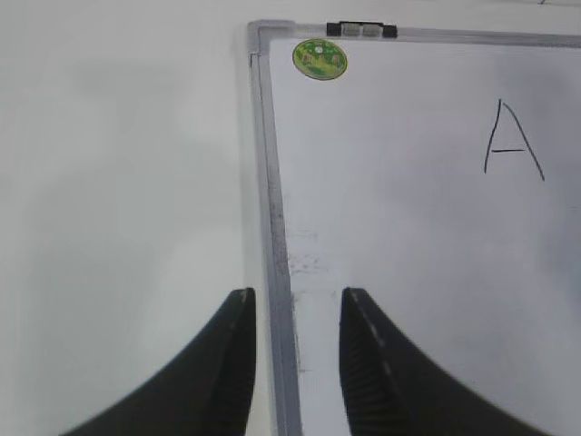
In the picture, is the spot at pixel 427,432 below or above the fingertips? below
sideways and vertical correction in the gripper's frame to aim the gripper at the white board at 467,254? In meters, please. right 0.137 meters, then down 0.095 meters
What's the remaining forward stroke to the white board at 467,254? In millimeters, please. 220 millimeters
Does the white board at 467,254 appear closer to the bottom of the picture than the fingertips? no
